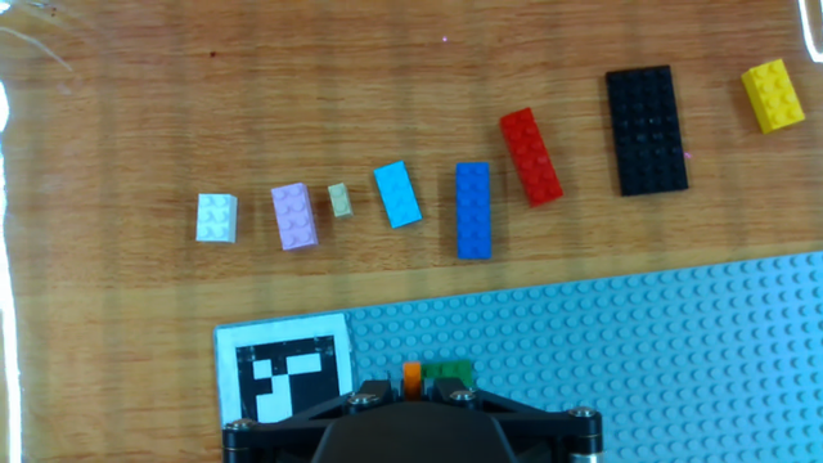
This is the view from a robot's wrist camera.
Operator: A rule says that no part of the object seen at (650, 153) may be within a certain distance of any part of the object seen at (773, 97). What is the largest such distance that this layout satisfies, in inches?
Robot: 1.3
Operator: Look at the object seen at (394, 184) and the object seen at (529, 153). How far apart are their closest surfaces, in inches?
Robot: 2.0
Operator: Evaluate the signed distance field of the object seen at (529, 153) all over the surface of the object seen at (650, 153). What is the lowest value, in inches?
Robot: 1.2
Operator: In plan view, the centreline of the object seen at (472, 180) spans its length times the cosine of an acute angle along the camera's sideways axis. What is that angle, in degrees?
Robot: 90
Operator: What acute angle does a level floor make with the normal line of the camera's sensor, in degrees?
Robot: 83
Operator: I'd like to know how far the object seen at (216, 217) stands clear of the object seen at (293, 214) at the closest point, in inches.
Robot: 0.8
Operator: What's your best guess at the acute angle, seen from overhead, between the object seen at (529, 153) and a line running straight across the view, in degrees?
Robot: 70
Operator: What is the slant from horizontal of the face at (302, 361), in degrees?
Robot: 0
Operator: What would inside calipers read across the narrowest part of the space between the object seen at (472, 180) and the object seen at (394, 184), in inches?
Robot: 0.7
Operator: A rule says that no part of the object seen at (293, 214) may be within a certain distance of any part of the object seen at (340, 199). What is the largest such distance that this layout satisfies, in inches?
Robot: 0.4
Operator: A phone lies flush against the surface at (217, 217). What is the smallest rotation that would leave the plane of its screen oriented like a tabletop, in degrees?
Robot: 4
